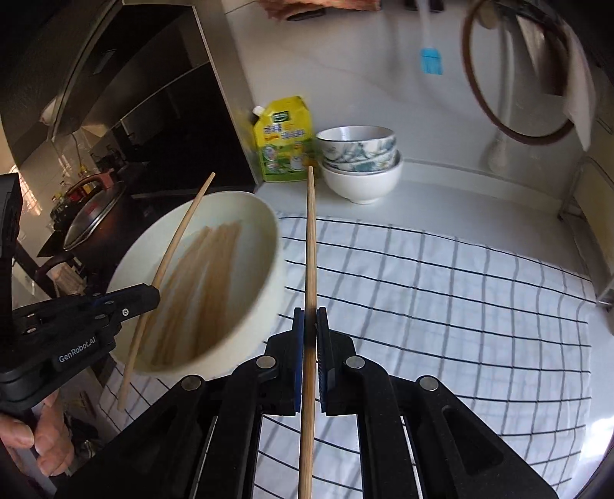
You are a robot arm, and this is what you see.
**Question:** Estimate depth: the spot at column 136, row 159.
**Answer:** 54.3cm.

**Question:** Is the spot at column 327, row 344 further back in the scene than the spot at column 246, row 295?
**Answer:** no

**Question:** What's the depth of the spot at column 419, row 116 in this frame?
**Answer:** About 31.0cm.

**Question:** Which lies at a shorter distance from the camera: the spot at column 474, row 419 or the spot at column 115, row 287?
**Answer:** That's the spot at column 474, row 419.

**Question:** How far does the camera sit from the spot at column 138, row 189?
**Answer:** It's about 66.4cm away.

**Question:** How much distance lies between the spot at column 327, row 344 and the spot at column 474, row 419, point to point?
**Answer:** 6.3cm

